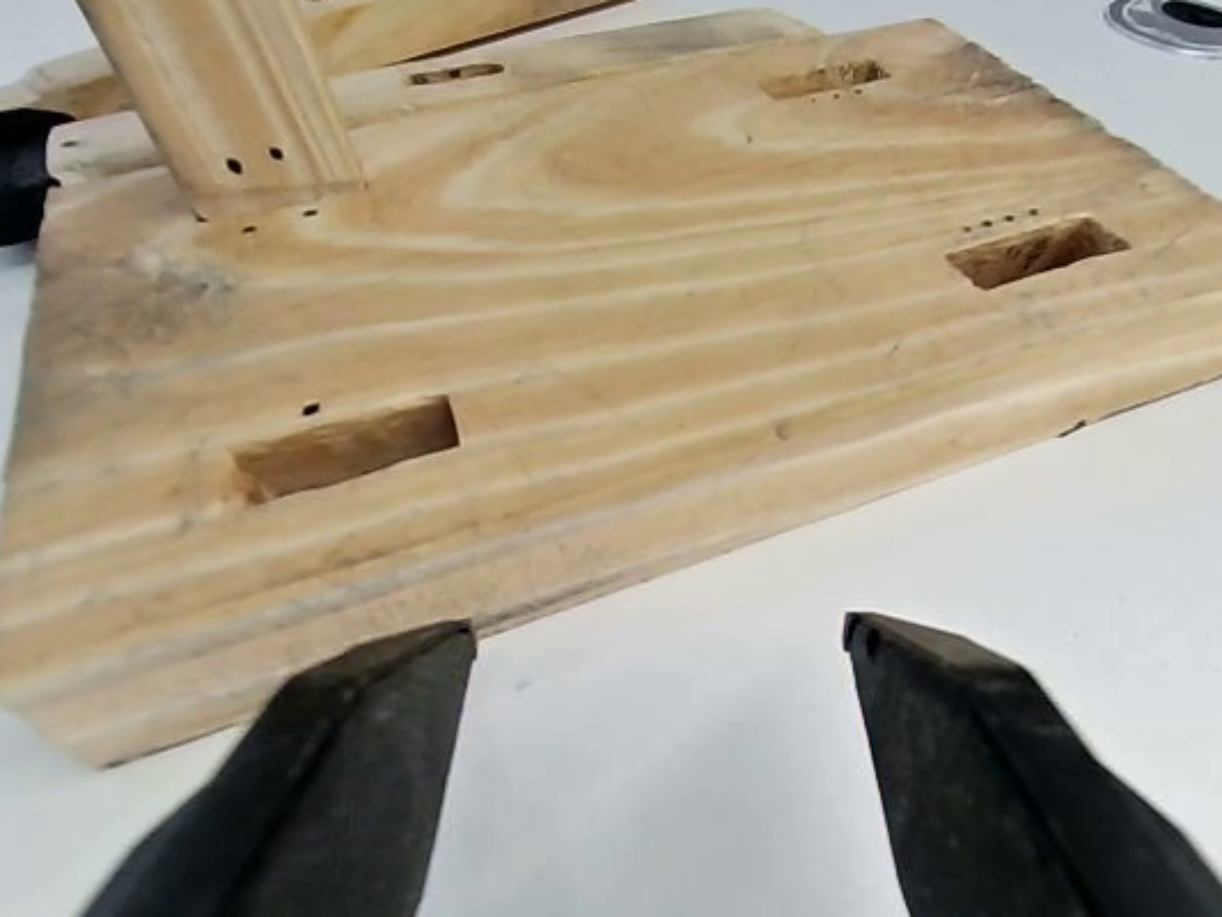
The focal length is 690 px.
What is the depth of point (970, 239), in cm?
16.4
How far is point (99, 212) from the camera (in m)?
0.166
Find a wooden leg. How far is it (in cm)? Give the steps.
Position in the image: (200, 30)
Edge pixels: (133, 98), (307, 32)
Size in pixels = sqrt((307 - 133)**2 + (98 - 32)**2) = 186 px
Actual size ~ 3.9 cm
Depth = focal length * actual size / size in pixels = 690 * 3.9 / 186 = 14.5 cm
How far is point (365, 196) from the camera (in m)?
0.171
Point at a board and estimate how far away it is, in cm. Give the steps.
Position in the image: (629, 324)
Edge pixels: (5, 506), (1096, 126)
Size in pixels = sqrt((1096 - 5)**2 + (506 - 126)**2) = 1155 px
Actual size ~ 26.3 cm
Depth = focal length * actual size / size in pixels = 690 * 26.3 / 1155 = 15.7 cm
